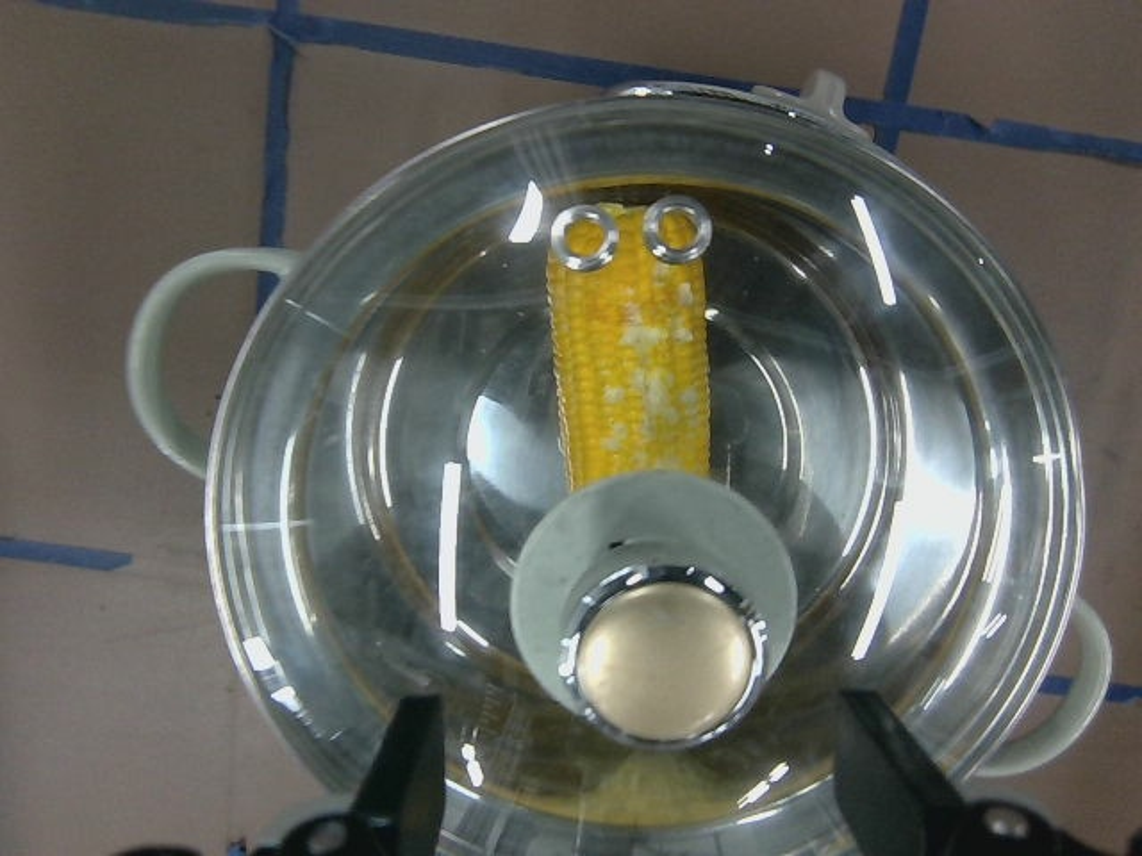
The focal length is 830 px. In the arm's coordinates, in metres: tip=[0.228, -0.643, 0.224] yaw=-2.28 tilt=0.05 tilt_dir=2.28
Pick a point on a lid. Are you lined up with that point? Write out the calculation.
Lid: at (853, 373)
Where the gripper would land: (630, 679)
Gap right in the picture: about 0.086 m
Gap up in the picture: about 0.054 m
Picture right, in the arm's axes = (cos(yaw), sin(yaw)) = (cos(-2.28), sin(-2.28)) = (-0.651, -0.759)
Picture up, in the arm's axes = (-sin(yaw), cos(yaw)) = (0.759, -0.651)
Move = gap right * picture right + gap up * picture up = 0.086 * (-0.651, -0.759) + 0.054 * (0.759, -0.651) = (-0.015, -0.100) m
New position = tip + move = (0.228, -0.643) + (-0.015, -0.100) = (0.213, -0.743) m
Length of the move = sqrt((-0.015)^2 + (-0.100)^2) = 0.101 m
Lined up (within 0.02 m)? 0.101 >= 0.02, so no
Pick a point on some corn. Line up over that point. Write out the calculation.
Corn: at (628, 320)
Where the gripper would land: (630, 679)
Gap right in the picture: about 0.005 m
Gap up in the picture: about 0.075 m
Picture right, in the arm's axes = (cos(yaw), sin(yaw)) = (cos(-2.28), sin(-2.28)) = (-0.651, -0.759)
Picture up, in the arm's axes = (-sin(yaw), cos(yaw)) = (0.759, -0.651)
Move = gap right * picture right + gap up * picture up = 0.005 * (-0.651, -0.759) + 0.075 * (0.759, -0.651) = (0.054, -0.053) m
New position = tip + move = (0.228, -0.643) + (0.054, -0.053) = (0.282, -0.696) m
Length of the move = sqrt(0.054^2 + (-0.053)^2) = 0.076 m
Already lined up (within 0.02 m)? 0.076 >= 0.02, so no
